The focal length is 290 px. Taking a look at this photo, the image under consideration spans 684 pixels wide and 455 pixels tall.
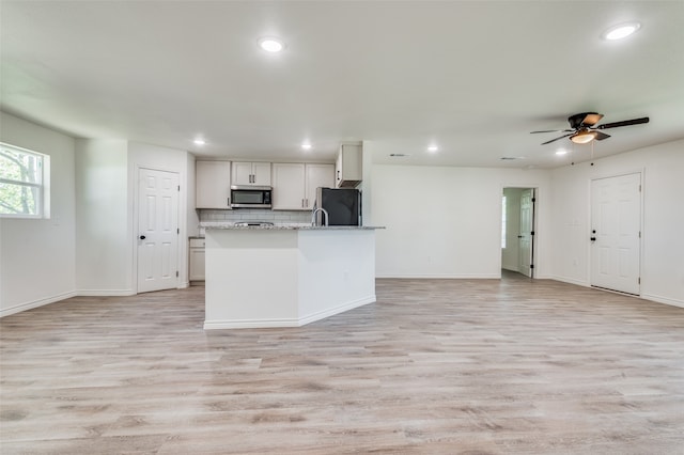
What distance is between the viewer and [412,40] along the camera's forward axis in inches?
78.2

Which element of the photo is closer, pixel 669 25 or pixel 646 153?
pixel 669 25

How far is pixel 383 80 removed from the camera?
257 centimetres

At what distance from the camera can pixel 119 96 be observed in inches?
115

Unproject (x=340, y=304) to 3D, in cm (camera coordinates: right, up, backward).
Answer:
(-2, -101, -373)

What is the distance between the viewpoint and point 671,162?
4340mm

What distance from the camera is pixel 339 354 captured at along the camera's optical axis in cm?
250

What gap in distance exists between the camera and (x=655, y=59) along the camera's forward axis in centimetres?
217

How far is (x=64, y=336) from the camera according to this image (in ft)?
9.35

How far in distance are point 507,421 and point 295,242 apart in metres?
2.31

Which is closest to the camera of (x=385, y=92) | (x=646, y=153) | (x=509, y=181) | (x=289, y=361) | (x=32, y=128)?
(x=289, y=361)

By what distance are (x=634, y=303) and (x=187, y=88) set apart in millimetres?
6564

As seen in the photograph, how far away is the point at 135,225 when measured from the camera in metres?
4.62

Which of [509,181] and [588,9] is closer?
[588,9]

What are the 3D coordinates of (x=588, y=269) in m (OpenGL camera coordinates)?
(4.84, -0.83, -5.61)

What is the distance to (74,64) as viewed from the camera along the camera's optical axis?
2.32m

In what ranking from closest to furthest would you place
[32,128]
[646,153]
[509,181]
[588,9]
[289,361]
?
[588,9] → [289,361] → [32,128] → [646,153] → [509,181]

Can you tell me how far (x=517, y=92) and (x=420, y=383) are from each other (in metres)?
2.77

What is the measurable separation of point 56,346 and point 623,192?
8109 mm

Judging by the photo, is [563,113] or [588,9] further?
[563,113]

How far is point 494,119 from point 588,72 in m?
1.11

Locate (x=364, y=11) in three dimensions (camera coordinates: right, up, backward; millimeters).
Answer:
(138, 1302, -1719)

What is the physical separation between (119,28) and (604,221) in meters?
7.36
